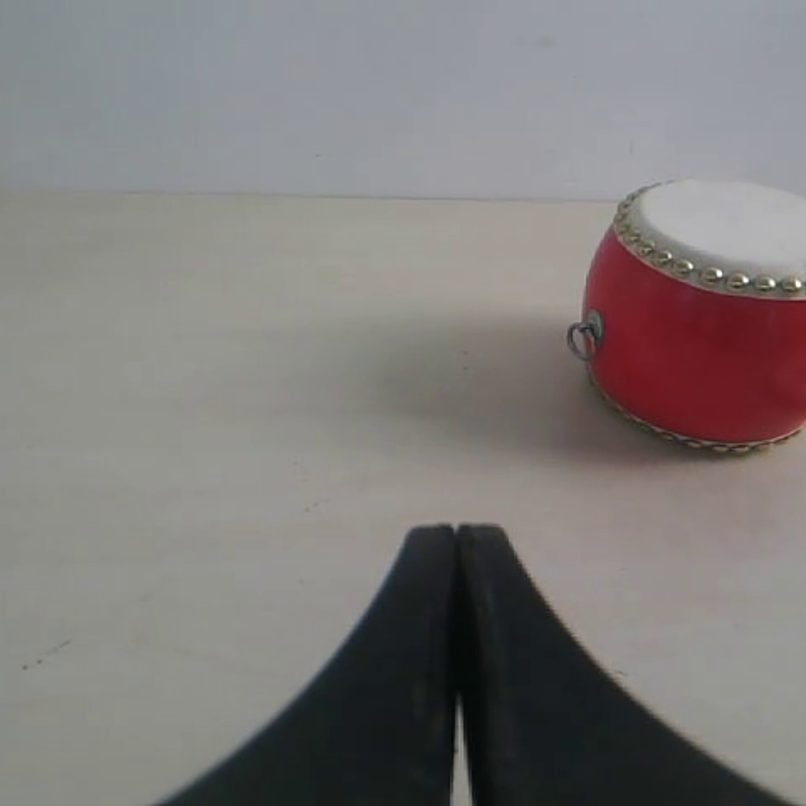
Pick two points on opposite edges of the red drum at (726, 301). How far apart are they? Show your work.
Actual size ≈ 14.2 cm
Edge pixels: (679, 440), (766, 188)
Apparent size = √((766 − 679)² + (440 − 188)²) = 267 px
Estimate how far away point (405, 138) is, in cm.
65.5
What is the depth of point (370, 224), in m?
0.637
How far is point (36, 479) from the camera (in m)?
0.384
